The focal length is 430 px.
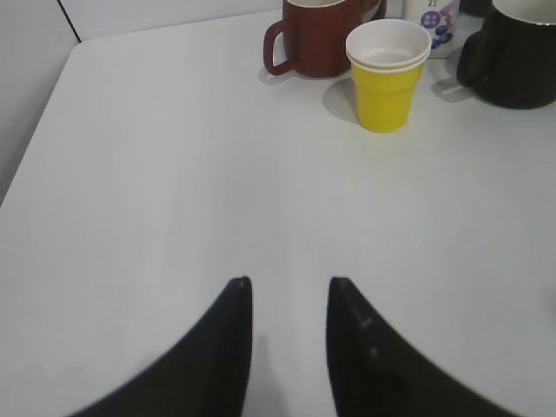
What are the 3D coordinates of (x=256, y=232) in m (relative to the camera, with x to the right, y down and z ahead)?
(-0.017, 0.031, 0.349)

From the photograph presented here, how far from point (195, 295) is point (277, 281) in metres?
0.062

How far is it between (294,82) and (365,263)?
0.813 feet

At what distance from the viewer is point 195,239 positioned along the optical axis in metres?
0.352

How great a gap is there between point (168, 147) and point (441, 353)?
307 mm

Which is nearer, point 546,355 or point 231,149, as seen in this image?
point 546,355

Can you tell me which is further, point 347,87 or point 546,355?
point 347,87

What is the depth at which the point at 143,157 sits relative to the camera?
0.429 meters

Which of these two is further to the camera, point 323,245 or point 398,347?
point 323,245

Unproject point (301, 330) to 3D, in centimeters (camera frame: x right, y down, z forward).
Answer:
(1.6, 9.2, 29.0)

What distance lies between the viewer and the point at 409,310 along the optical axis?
0.290 m

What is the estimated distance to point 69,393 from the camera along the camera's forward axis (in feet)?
0.925

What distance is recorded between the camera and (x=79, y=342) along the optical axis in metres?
0.305

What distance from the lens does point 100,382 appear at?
0.932 ft

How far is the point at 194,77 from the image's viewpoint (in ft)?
1.689

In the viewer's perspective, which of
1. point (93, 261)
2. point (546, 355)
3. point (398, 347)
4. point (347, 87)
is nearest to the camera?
point (398, 347)

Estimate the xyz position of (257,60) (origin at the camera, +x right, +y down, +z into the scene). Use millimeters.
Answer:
(-25, -164, 525)

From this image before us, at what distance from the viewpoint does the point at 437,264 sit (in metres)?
0.310

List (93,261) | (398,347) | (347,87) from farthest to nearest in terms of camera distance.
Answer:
(347,87), (93,261), (398,347)

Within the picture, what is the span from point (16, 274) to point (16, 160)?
202 millimetres

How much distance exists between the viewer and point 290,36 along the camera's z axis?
46.4cm

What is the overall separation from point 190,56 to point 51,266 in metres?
0.316

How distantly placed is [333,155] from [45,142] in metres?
0.310
